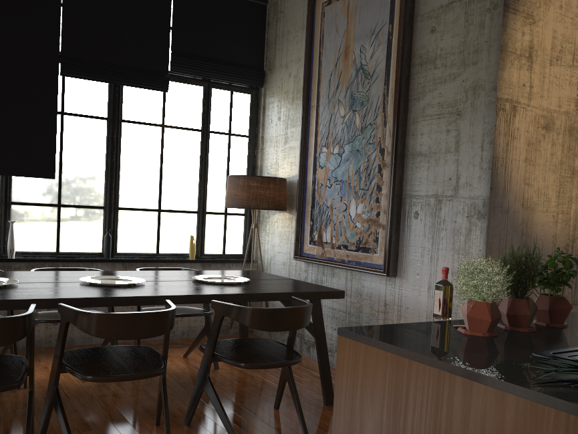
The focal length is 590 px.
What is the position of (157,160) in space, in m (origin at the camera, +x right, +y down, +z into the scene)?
(-1.61, -0.69, 7.24)

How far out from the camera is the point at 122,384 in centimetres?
533

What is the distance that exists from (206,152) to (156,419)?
396cm

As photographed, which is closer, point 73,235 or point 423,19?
point 423,19

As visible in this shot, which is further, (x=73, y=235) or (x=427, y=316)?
(x=73, y=235)

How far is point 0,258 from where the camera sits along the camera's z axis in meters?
6.21

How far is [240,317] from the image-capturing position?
13.4 ft

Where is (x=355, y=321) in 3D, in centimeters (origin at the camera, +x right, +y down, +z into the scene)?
(69, 108, 611)

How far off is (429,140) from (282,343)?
87.8 inches

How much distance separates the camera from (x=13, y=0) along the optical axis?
247 inches

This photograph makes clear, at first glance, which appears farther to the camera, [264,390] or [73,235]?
[73,235]

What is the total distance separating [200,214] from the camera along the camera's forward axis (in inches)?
297

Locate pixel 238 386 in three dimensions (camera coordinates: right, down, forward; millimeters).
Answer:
(-470, 1593, 5481)

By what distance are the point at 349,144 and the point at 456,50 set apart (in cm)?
150

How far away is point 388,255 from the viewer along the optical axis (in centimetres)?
556

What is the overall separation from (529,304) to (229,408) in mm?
3252

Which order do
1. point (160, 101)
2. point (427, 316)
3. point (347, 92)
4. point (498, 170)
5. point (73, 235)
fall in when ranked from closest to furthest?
point (498, 170) < point (427, 316) < point (347, 92) < point (73, 235) < point (160, 101)

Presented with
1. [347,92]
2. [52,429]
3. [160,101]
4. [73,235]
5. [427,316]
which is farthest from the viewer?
[160,101]

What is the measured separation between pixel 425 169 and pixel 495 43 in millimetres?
1171

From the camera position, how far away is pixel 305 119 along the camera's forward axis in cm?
690

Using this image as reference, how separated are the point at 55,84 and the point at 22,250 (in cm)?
187

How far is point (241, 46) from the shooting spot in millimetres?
7711

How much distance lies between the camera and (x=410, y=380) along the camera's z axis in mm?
1750
